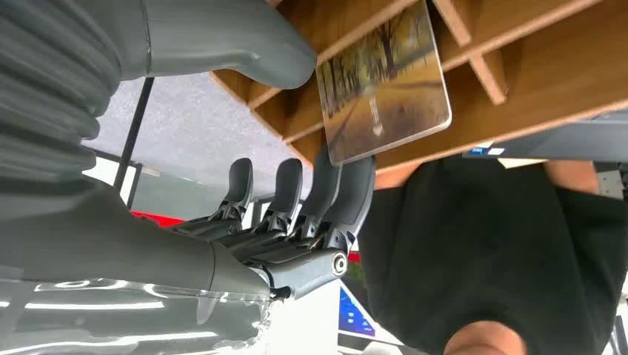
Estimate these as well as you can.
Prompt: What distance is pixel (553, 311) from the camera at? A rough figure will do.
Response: 17 inches

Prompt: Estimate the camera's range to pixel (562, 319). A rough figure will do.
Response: 17 inches

